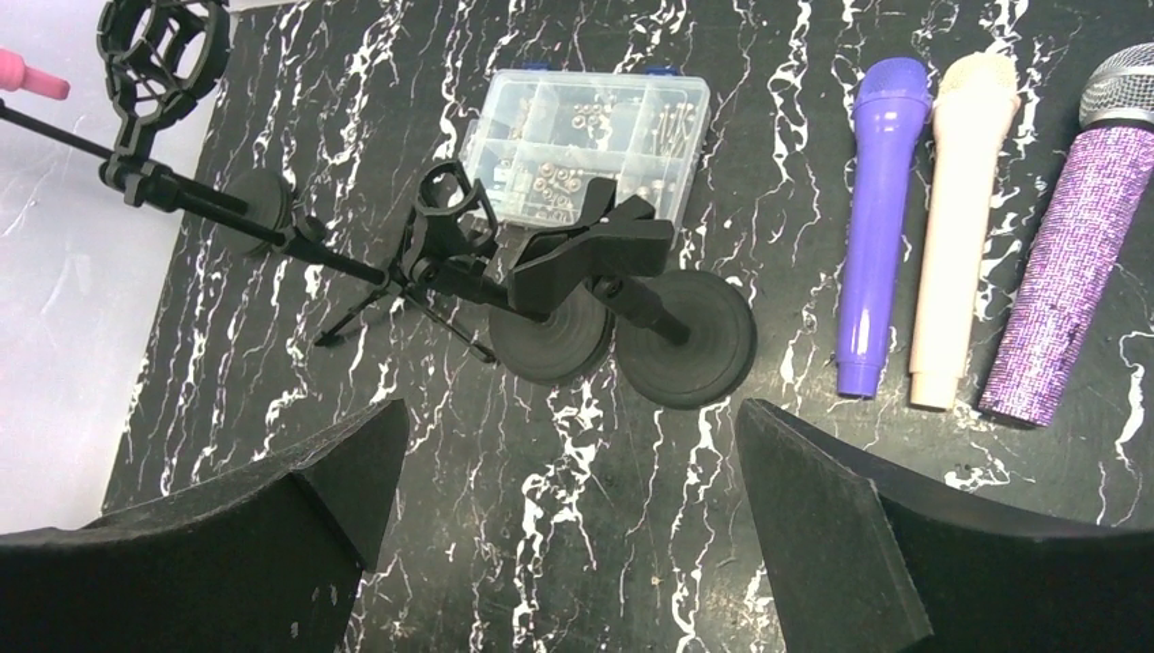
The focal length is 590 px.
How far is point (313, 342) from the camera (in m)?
0.623
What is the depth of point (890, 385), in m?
0.404
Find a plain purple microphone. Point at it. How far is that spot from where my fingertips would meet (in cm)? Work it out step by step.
Where the fingertips would meet: at (570, 408), depth ≈ 14.9 cm
Plain purple microphone: at (892, 108), depth ≈ 39.6 cm
Ahead = object depth − fingertip depth = 39.6 − 14.9 = 24.7 cm
Right of the fingertips ≈ 21.4 cm
Down from the fingertips ≈ -17.1 cm
Distance = √(ahead² + right² + down²) = √(24.7² + 21.4² + (-17.1)²) = 36.9 cm
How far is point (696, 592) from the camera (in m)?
0.430
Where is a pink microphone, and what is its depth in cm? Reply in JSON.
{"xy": [34, 78], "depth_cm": 49.8}
